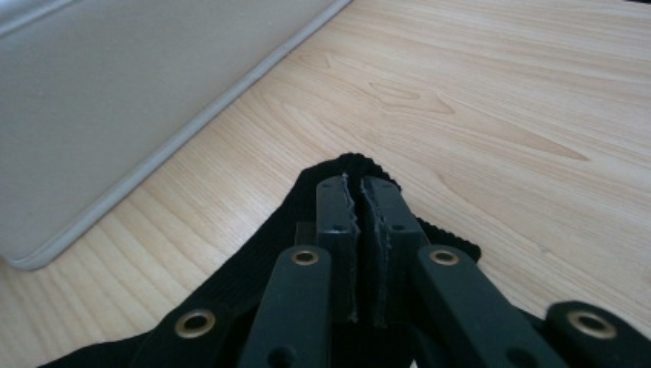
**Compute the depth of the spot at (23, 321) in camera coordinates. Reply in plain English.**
In this image, the depth of the spot at (23, 321) is roughly 5.9 inches.

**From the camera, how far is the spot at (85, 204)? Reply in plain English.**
The camera sees the spot at (85, 204) at a depth of 6.9 inches.

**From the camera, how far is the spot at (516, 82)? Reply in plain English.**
The spot at (516, 82) has a depth from the camera of 8.4 inches.

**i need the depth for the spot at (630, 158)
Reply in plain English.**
The camera sees the spot at (630, 158) at a depth of 6.5 inches.

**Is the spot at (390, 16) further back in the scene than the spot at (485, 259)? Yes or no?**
yes

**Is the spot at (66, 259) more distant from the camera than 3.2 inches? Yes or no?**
yes

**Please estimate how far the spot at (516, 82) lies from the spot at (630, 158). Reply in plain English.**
Straight-line distance, the spot at (516, 82) to the spot at (630, 158): 3.0 inches.

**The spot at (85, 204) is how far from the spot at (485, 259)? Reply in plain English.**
The spot at (485, 259) and the spot at (85, 204) are 7.8 inches apart.

